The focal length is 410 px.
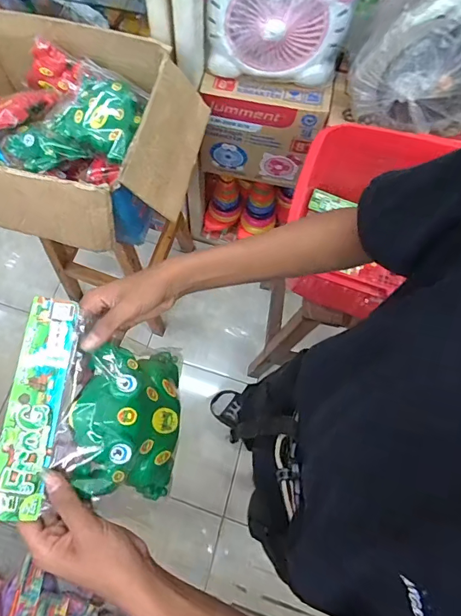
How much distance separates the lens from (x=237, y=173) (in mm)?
1046

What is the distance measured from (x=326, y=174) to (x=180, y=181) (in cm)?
28.0

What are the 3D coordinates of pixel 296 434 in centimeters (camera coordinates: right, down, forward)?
(6.9, 13.5, 48.5)

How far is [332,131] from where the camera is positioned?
67.4 cm

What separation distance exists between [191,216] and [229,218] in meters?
0.132

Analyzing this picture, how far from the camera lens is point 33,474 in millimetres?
364

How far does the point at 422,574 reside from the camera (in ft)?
0.821

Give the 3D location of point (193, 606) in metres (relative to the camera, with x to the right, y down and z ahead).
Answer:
(-0.034, 0.243, 0.374)

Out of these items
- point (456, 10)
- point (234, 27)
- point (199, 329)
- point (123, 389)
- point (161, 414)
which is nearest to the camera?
point (123, 389)

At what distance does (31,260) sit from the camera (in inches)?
58.24

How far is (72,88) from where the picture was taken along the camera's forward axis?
0.761 metres

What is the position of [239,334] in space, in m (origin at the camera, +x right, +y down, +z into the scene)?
(0.024, 0.078, 1.447)

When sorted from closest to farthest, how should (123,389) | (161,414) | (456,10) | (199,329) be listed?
(123,389)
(161,414)
(456,10)
(199,329)

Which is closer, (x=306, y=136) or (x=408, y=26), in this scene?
(x=408, y=26)

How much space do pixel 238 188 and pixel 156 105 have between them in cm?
62.1

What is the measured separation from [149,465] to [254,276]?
9.30 inches

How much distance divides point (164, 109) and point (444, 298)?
1.875 ft

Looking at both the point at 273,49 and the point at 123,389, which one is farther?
the point at 273,49

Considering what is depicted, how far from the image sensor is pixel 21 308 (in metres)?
1.447

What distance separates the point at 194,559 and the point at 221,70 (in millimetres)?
1293

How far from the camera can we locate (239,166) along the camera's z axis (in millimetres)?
1008

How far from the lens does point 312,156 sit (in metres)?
0.736
